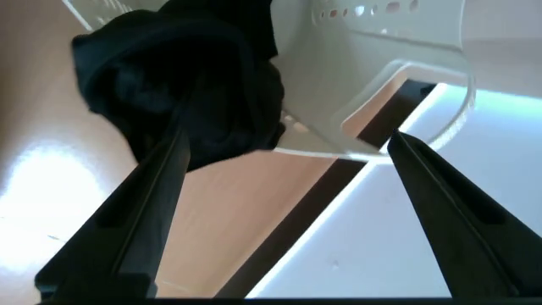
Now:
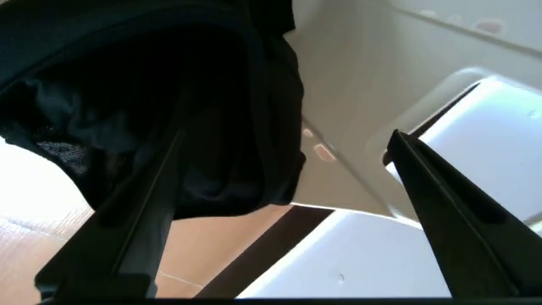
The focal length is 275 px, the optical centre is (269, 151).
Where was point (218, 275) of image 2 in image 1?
[224, 287]
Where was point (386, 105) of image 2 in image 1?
[344, 93]
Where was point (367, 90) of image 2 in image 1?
[330, 86]
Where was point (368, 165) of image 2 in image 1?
[331, 129]
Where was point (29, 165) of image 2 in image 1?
[58, 179]
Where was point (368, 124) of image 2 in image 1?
[332, 106]
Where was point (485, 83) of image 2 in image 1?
[405, 69]
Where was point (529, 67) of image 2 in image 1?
[429, 54]
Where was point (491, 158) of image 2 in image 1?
[448, 145]
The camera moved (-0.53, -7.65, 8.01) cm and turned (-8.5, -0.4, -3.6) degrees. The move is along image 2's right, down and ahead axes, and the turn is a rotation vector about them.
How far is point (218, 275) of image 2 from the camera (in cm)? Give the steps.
In image 1: (224, 287)
Lens distortion: small
Corrected for the turn = (224, 287) rotated by (8.5, 0.4, 3.6) degrees = (222, 236)
Disparity in y = 236 - 275 = -39 px
Pixels from centre = 236 - 151 = 85 px
Depth = (focal length * move down - pixels from centre * move ahead) / disparity = (275 * (-7.65) - 85 * 8.01) / (-39) = (-2103.75 - 680.85) / (-39) = -2784.6 / (-39) = 71.4 cm
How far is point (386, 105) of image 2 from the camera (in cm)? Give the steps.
In image 1: (344, 93)
Lens distortion: small
Corrected for the turn = (344, 93) rotated by (8.5, 0.4, 3.6) degrees = (354, 54)
Disparity in y = 54 - 105 = -51 px
Pixels from centre = 54 - 151 = -97 px
Depth = (focal length * move down - pixels from centre * move ahead) / disparity = (275 * (-7.65) - (-97) * 8.01) / (-51) = (-2103.75 - (-776.97)) / (-51) = -1326.78 / (-51) = 26.0 cm
